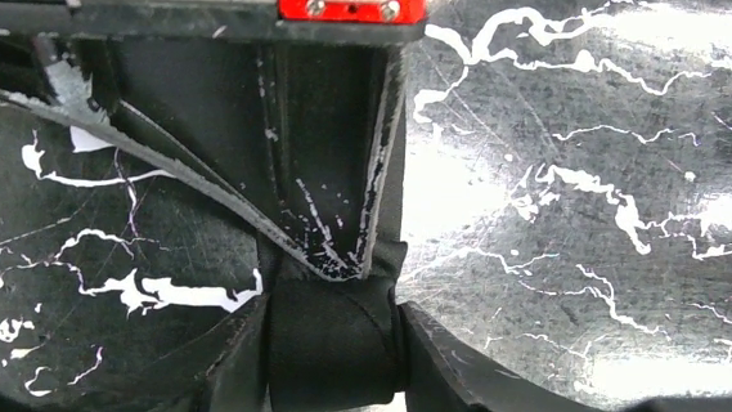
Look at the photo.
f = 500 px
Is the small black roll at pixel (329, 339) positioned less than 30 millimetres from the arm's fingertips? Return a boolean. true
